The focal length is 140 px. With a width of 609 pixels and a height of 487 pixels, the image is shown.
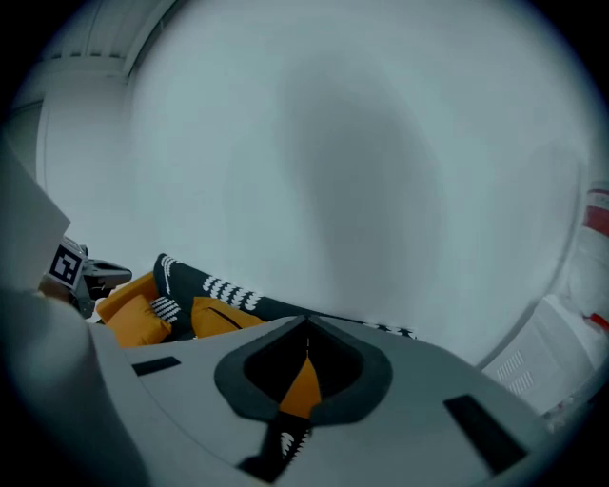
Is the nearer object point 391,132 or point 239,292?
point 391,132

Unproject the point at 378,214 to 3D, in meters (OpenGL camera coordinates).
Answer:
(0.125, 0.054, -0.239)

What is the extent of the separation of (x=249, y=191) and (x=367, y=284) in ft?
1.151

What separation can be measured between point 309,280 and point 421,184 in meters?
0.311

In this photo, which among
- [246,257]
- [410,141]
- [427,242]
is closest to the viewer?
[410,141]

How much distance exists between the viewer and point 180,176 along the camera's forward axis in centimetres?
41.4

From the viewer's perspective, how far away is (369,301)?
1.030 feet

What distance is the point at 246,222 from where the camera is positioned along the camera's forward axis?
1.192ft

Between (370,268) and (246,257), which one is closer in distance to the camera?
(370,268)

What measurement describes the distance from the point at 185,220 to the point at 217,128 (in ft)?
1.339

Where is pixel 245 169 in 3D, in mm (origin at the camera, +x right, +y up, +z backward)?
(-148, 177, -303)

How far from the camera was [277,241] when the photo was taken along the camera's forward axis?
349 millimetres

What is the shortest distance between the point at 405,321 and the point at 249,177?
52.2 cm

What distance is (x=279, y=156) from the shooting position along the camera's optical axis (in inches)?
10.37

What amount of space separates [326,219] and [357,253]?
9.3cm

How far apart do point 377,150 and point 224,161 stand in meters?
0.361

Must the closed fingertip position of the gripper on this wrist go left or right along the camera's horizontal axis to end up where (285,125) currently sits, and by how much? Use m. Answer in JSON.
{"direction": "left", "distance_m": 0.036}

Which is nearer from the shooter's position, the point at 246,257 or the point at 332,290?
the point at 332,290

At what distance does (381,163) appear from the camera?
0.671ft

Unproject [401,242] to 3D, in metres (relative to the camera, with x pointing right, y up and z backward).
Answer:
(0.172, 0.004, -0.240)

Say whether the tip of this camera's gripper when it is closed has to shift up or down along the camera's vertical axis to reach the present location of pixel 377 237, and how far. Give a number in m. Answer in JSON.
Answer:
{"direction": "up", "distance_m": 0.066}

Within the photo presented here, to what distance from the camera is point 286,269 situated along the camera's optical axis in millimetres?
374

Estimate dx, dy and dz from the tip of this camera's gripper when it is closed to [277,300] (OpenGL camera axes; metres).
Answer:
(-0.092, -0.127, -0.335)

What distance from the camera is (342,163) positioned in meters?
0.229

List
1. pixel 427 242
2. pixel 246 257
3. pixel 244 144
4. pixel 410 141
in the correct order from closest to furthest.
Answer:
pixel 410 141
pixel 427 242
pixel 244 144
pixel 246 257

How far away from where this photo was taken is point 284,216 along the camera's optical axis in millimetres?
315

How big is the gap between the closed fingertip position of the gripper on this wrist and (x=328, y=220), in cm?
20.5
